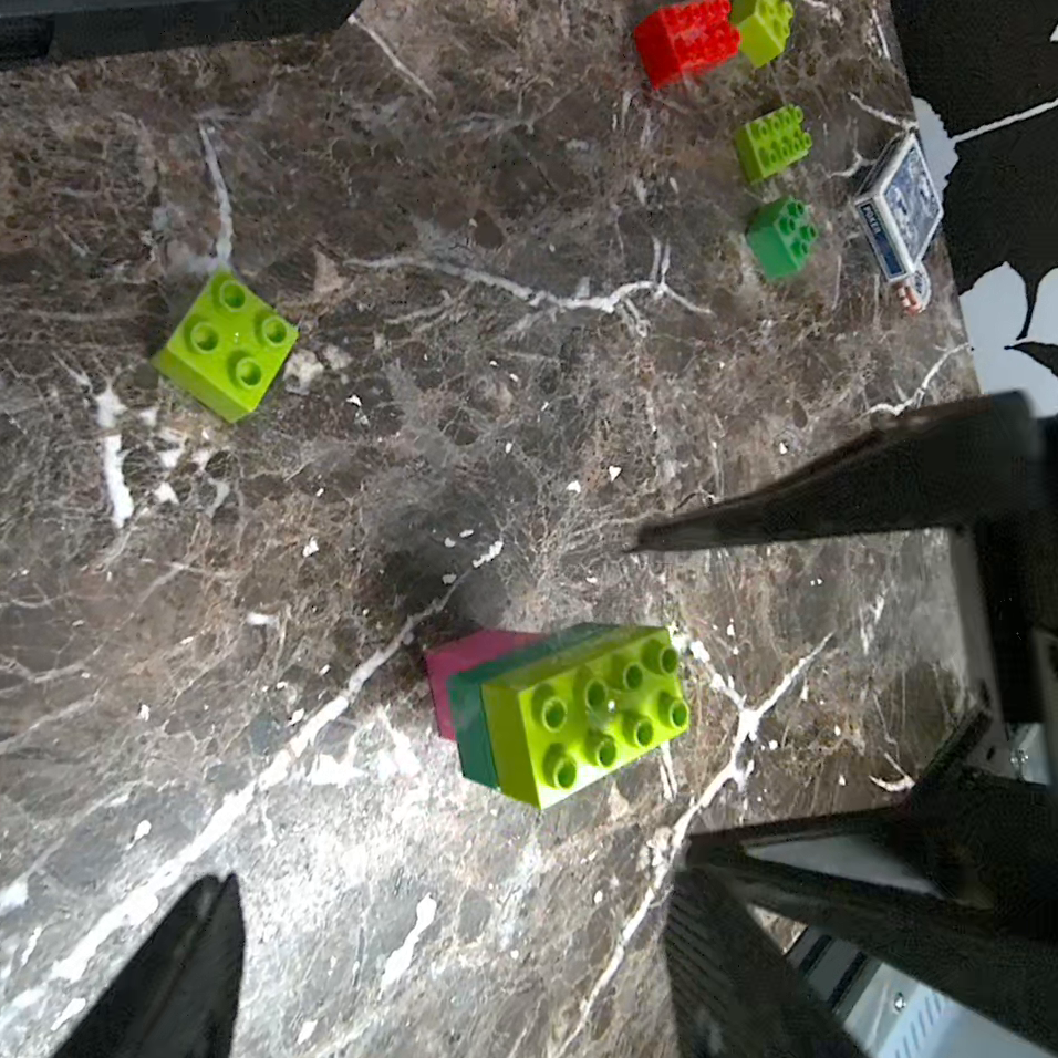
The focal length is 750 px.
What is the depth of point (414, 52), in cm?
31.2
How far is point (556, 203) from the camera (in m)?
0.351
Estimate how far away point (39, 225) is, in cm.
22.0
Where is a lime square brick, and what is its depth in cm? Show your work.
Pixel: (229, 345)
Edges: (194, 396), (263, 302)
Apparent size = √((263 − 194)² + (396 − 302)²) = 117 px
Actual size ≈ 3.5 cm
Depth = focal length × actual size / apparent size = 750 × 3.5 / 117 = 22.4 cm
